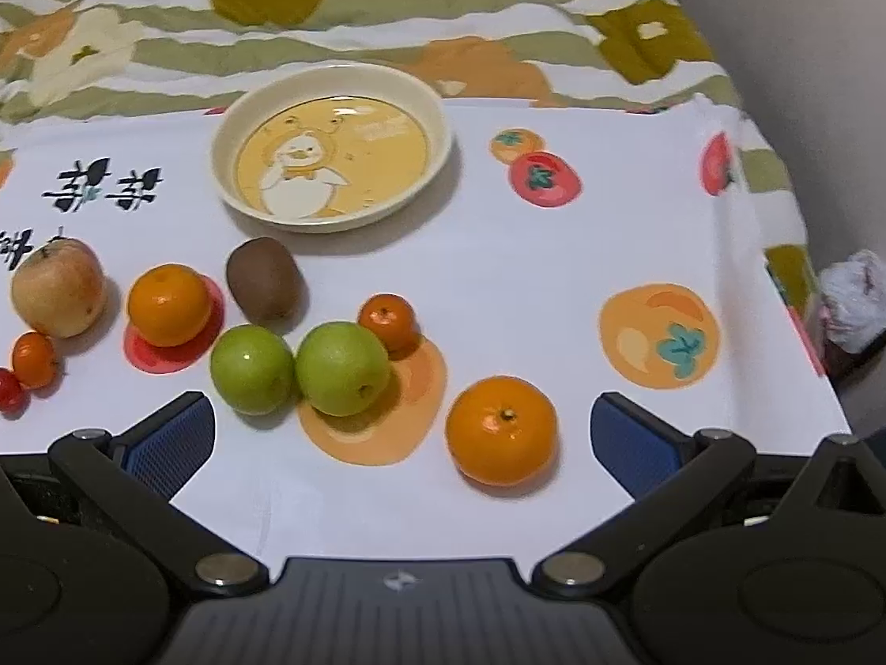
The apple seen at (341, 362) has a width of two inches.
To grasp the brown kiwi, the gripper must open about two inches.
From the look of it, the brown kiwi is fifteen inches from the camera.
From the look of it, the apple seen at (341, 362) is thirteen inches from the camera.
